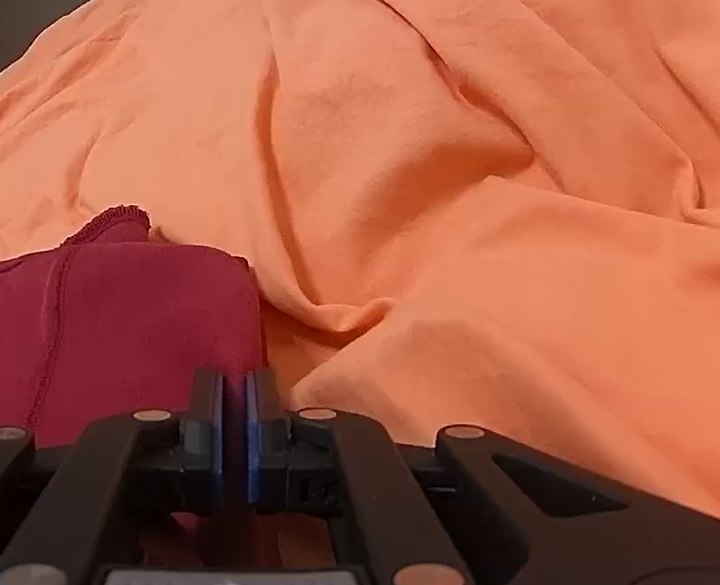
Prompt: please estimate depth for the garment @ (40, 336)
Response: Approx. 20.3 centimetres

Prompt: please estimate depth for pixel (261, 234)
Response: Approx. 25.6 centimetres

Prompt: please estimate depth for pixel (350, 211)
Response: Approx. 24.8 centimetres

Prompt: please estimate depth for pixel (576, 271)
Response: Approx. 19.2 centimetres

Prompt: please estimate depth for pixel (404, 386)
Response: Approx. 17.0 centimetres

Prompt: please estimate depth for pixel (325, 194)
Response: Approx. 25.5 centimetres

